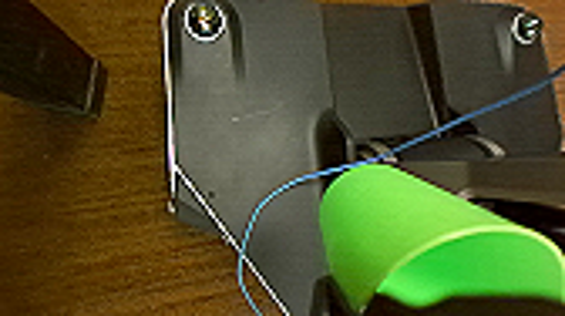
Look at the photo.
Along the camera's viewing axis, the spot at pixel [203, 92] is 410 mm out.
Of the two, the spot at pixel [126, 210] and the spot at pixel [297, 142], the one nearest the camera is the spot at pixel [297, 142].
Seen from the camera, the spot at pixel [257, 62] lies at a depth of 429 mm.
The spot at pixel [203, 92] lies at a distance from the spot at pixel [331, 290] of about 350 mm.
Comparing the spot at pixel [331, 290] and the spot at pixel [62, 99], the more distant object is the spot at pixel [62, 99].
